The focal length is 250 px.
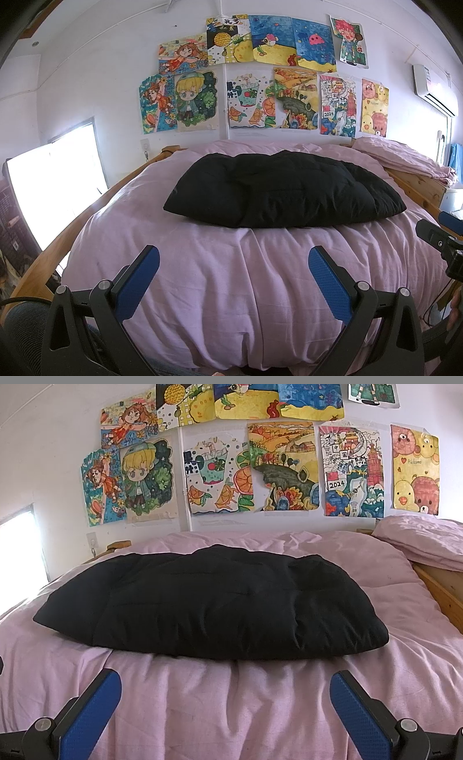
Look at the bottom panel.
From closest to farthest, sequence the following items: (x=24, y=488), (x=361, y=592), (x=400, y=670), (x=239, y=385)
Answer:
(x=400, y=670)
(x=361, y=592)
(x=239, y=385)
(x=24, y=488)

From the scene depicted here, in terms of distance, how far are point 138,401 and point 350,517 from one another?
1033 millimetres

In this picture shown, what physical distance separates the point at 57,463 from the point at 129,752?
4.611 feet

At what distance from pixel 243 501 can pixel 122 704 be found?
86.1 cm

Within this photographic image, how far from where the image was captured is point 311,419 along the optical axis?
798 mm

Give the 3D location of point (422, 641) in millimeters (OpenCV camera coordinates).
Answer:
(283, 93, 279)

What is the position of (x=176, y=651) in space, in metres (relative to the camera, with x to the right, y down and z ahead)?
(-0.071, 0.102, 0.304)

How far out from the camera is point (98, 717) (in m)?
0.08

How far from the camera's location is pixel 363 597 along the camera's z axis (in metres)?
0.29

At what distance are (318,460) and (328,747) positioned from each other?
939 mm

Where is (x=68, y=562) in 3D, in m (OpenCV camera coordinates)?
(-0.936, -0.077, 1.226)

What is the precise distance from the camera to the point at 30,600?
17.62 inches

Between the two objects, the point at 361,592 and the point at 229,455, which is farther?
the point at 229,455

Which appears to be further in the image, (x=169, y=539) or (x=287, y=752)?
(x=169, y=539)

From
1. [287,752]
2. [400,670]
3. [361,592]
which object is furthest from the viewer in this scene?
[361,592]

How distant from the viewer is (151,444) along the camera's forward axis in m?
0.93

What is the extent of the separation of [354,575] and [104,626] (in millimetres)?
554

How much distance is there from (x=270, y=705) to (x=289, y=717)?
24mm

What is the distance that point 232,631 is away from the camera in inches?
10.98

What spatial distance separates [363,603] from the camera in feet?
0.91

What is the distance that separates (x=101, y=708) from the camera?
3.20 inches

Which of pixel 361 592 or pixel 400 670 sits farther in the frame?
pixel 361 592

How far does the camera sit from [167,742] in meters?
0.20
